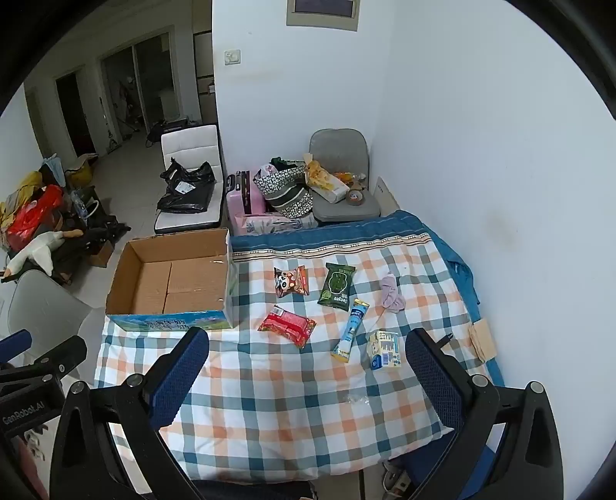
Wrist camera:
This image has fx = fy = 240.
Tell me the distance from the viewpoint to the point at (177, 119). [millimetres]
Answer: 3106 millimetres
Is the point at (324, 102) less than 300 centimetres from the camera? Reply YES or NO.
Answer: YES
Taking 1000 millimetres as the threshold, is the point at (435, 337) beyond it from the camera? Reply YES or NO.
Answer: NO
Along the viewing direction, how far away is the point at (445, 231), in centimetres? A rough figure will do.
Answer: 79 centimetres
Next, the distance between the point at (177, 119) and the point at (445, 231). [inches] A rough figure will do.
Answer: 169 inches
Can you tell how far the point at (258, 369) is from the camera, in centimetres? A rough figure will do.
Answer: 48 centimetres
